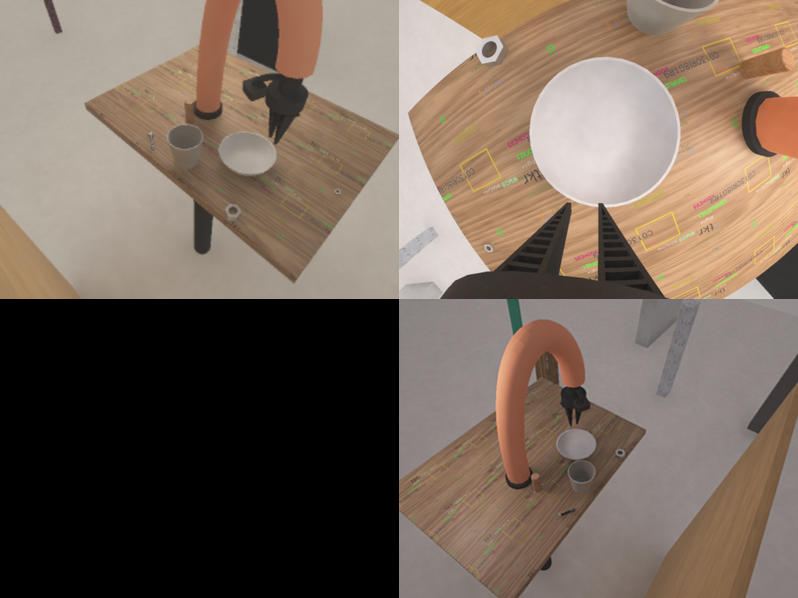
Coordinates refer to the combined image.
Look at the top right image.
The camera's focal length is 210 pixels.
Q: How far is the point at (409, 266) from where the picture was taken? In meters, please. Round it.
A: Approximately 1.37 m.
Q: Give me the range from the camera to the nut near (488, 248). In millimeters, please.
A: The depth is 245 mm.
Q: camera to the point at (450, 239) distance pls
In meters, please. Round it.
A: Roughly 1.28 m from the viewpoint.
